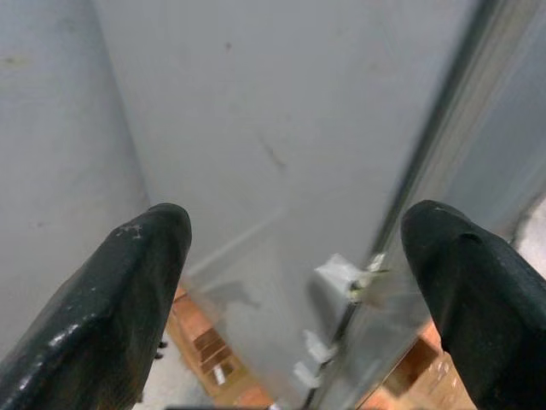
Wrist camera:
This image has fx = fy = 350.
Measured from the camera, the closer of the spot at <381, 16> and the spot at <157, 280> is the spot at <157, 280>.
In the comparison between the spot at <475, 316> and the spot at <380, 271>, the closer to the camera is the spot at <475, 316>.
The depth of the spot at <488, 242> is 2.8 in.
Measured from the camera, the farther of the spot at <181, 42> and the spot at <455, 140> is the spot at <181, 42>.
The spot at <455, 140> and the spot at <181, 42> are 8.4 in apart.
